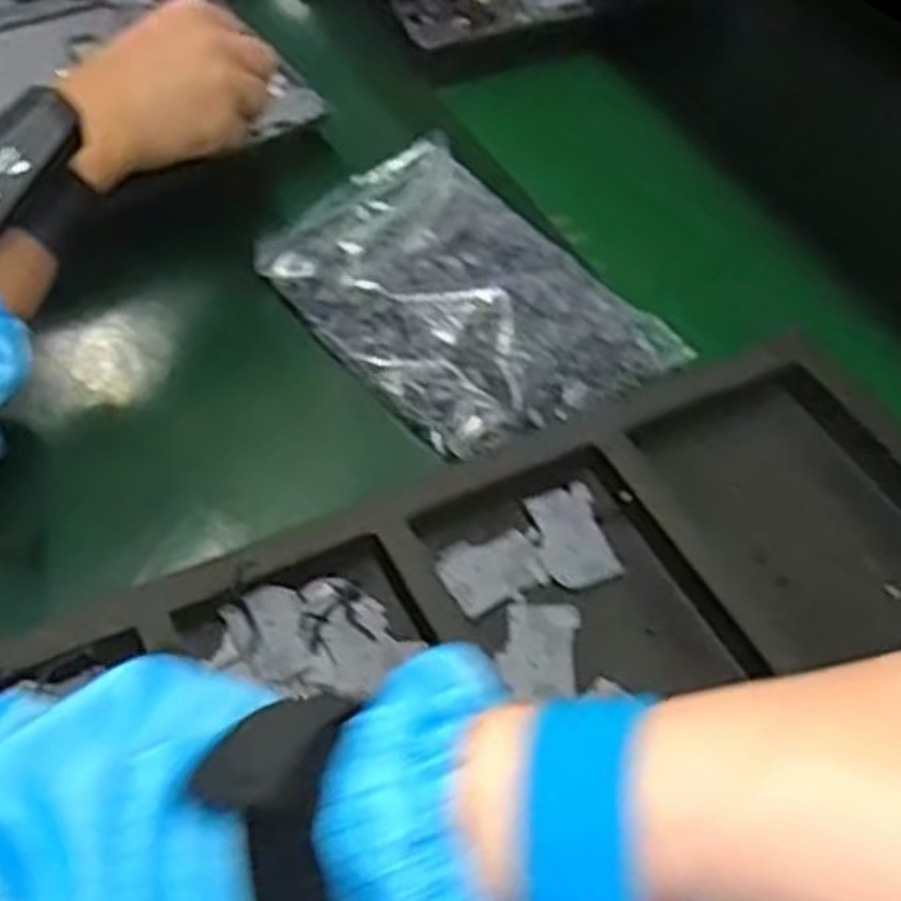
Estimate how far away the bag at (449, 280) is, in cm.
59.5
